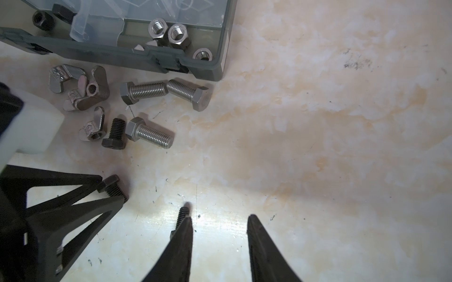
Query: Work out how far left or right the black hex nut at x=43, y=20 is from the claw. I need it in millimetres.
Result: Lining my fingers up with the black hex nut at x=43, y=20 takes a sideways move of 251mm to the left.
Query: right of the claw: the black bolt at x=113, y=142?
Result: Nope.
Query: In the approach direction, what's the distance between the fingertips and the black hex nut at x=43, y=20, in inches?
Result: Along the tool axis, the black hex nut at x=43, y=20 sits beyond the tool tip by 7.9in.
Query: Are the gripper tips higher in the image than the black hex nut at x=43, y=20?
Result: Nope.
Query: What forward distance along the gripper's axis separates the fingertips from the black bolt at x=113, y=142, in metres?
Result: The axial distance from the jaws to the black bolt at x=113, y=142 is 0.102m.
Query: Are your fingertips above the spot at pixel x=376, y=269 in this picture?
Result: Yep.
